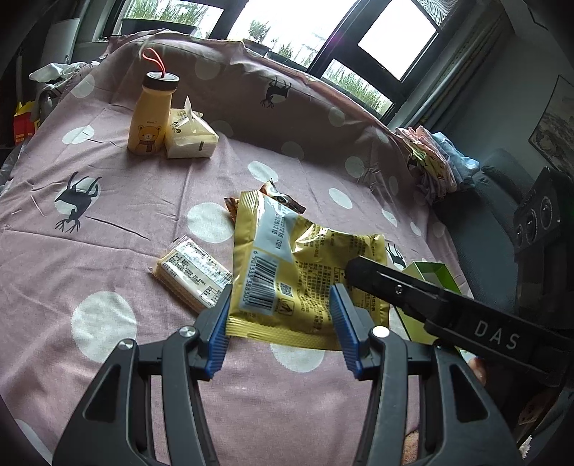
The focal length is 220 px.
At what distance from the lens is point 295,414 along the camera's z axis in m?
0.16

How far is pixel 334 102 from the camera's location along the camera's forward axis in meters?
0.58

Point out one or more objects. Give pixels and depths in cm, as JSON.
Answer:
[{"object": "pink dotted cloth", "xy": [108, 215], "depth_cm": 19.7}, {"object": "yellow snack bag", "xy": [305, 280], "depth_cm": 11.9}]

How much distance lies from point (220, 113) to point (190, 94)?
3.78 inches

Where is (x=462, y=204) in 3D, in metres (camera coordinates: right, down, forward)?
(0.797, -0.137, 0.768)

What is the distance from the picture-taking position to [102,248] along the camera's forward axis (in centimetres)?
17.2

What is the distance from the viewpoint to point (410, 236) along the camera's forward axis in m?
0.63

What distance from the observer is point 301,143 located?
0.58 meters

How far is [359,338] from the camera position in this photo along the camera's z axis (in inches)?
2.85

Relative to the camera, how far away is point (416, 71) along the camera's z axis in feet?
3.30

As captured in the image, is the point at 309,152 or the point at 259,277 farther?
the point at 309,152

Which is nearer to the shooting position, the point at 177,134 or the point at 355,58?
the point at 177,134

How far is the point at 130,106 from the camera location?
13.17 inches

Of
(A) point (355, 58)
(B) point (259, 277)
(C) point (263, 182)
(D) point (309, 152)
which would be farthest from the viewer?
(A) point (355, 58)

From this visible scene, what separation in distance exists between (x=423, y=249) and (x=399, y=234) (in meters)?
0.15

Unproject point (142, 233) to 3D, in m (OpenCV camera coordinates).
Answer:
(-0.167, -0.001, 0.214)

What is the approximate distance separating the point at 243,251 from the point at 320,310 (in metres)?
0.05

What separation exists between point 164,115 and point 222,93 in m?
0.23
